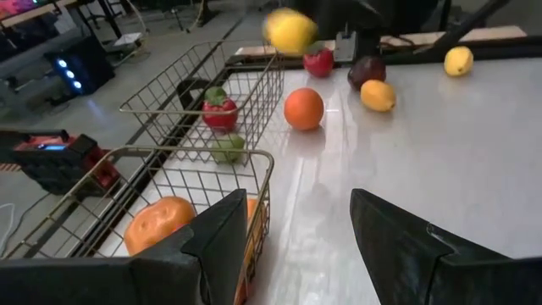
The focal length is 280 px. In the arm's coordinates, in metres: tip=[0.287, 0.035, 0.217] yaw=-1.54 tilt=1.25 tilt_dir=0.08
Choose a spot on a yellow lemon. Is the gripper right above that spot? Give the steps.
Yellow lemon: at (378, 97)
Spot straight below the gripper: below the image
Gap right in the image ≈ 0.156 m
Gap up in the image ≈ 0.374 m
Image right, in the arm's axes = (cos(yaw), sin(yaw)) = (cos(-1.54), sin(-1.54)) = (0.031, -1.000)
Image up, in the arm's axes = (-sin(yaw), cos(yaw)) = (1.000, 0.031)
Move = gap right × image right + gap up × image up = 0.156 × (0.031, -1.000) + 0.374 × (1.000, 0.031) = (0.379, -0.144) m
New position = tip + move = (0.287, 0.035) + (0.379, -0.144) = (0.666, -0.109) m
Length of the move = √(0.379² + (-0.144)²) = 0.405 m
Lined up (within 0.02 m)? 0.405 ≥ 0.02, so no
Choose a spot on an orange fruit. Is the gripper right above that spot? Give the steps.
Orange fruit: at (303, 104)
Spot straight below the gripper: below the image
Gap right in the image ≈ 0.020 m
Gap up in the image ≈ 0.350 m
Image right, in the arm's axes = (cos(yaw), sin(yaw)) = (cos(-1.54), sin(-1.54)) = (0.031, -1.000)
Image up, in the arm's axes = (-sin(yaw), cos(yaw)) = (1.000, 0.031)
Move = gap right × image right + gap up × image up = 0.020 × (0.031, -1.000) + 0.350 × (1.000, 0.031) = (0.351, -0.009) m
New position = tip + move = (0.287, 0.035) + (0.351, -0.009) = (0.638, 0.026) m
Length of the move = √(0.351² + (-0.009)²) = 0.351 m
Lined up (within 0.02 m)? 0.351 ≥ 0.02, so no
